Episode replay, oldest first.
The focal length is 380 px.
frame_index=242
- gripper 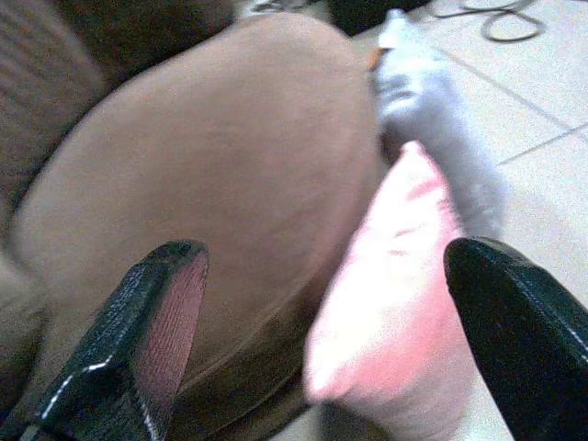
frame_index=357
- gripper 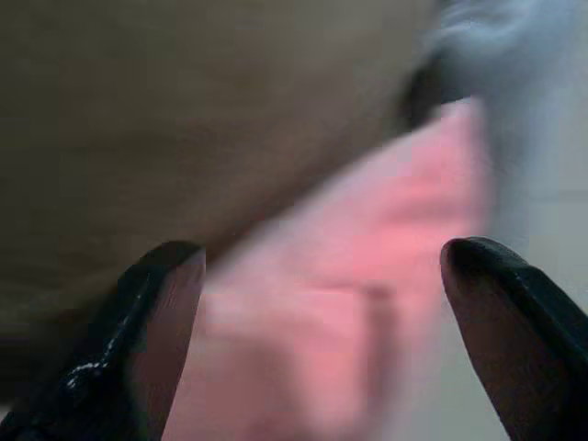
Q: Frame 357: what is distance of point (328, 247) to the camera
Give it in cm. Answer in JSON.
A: {"result_cm": 16.8}
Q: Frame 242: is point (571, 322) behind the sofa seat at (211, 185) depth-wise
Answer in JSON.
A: {"result": false}
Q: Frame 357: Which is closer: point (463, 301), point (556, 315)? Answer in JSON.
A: {"result": "point (556, 315)"}
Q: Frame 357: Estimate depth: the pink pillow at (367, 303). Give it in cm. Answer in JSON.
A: {"result_cm": 15.6}
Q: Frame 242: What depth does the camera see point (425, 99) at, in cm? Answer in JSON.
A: {"result_cm": 49.8}
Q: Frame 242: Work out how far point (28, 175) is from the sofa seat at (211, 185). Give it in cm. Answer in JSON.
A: {"result_cm": 37.6}
